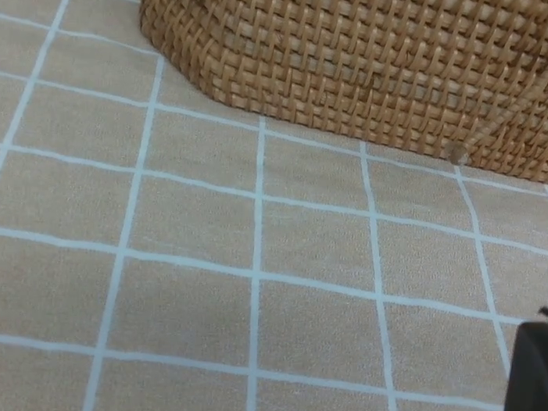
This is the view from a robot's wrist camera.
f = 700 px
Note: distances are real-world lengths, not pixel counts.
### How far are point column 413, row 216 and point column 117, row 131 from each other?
130 mm

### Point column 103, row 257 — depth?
244 mm

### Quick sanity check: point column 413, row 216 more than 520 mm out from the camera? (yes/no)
No

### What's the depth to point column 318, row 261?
271 mm

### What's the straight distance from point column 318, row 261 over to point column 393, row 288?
31 mm

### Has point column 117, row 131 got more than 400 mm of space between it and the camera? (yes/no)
No

